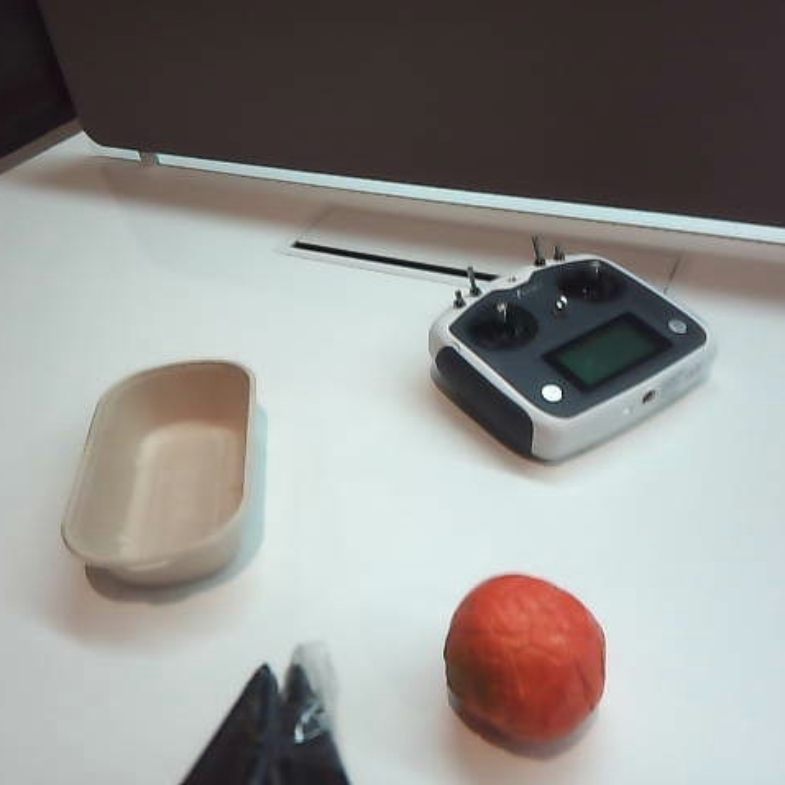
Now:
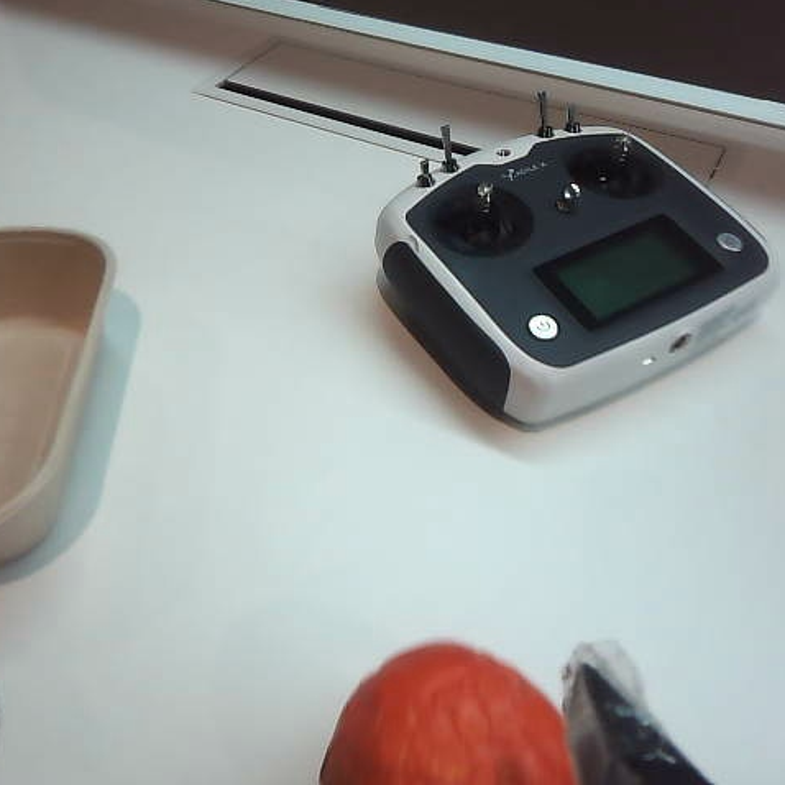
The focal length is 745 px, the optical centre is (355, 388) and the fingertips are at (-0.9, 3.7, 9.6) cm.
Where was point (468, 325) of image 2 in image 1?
[500, 397]
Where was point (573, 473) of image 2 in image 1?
[584, 491]
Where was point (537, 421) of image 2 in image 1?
[555, 457]
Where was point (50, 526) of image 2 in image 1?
[235, 552]
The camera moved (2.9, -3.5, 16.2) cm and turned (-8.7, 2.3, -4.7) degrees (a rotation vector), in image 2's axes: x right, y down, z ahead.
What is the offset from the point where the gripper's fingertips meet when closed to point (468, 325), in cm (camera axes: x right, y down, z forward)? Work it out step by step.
In image 1: (500, 397)
Lens distortion: small
Without the rotation = (500, 397) rotated by (8.7, -2.3, 4.7) degrees = (474, 294)
Parallax in y = 294 - 325 = -31 px
Pixels from centre = 294 - 388 = -94 px
Depth = (focal length * move down - pixels from centre * move ahead) / parallax = (745 * (-3.5) - (-94) * 16.2) / (-31) = (-2607.5 - (-1522.8)) / (-31) = -1084.7 / (-31) = 35.0 cm
Right of the camera = (x - centre x) * depth / focal length = (468 - 355) * 35.0 / 745 = 5.3 cm
Down from the camera = (y - centre y) * depth / focal length = (325 - 388) * 35.0 / 745 = -3.0 cm
From the fingertips = (right, down, depth) - fingertips = (5.3, -3.0, 35.0) - (-0.9, 3.7, 9.6) = (6.2, -6.7, 25.4) cm
Would closing now pinch that exact spot? no
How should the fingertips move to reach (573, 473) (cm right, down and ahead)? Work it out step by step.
In image 1: (584, 491)
Lens distortion: small
Without the rotation = (584, 491) rotated by (8.7, -2.3, 4.7) degrees = (545, 394)
Parallax in y = 394 - 473 = -79 px
Pixels from centre = 394 - 388 = 6 px
Depth = (focal length * move down - pixels from centre * move ahead) / parallax = (745 * (-3.5) - 6 * 16.2) / (-79) = (-2607.5 - 97.2) / (-79) = -2704.7 / (-79) = 34.2 cm
Right of the camera = (x - centre x) * depth / focal length = (573 - 355) * 34.2 / 745 = 10.0 cm
Down from the camera = (y - centre y) * depth / focal length = (473 - 388) * 34.2 / 745 = 3.9 cm
From the fingertips = (right, down, depth) - fingertips = (10.0, 3.9, 34.2) - (-0.9, 3.7, 9.6) = (10.9, 0.2, 24.6) cm
Would closing now pinch that exact spot? no
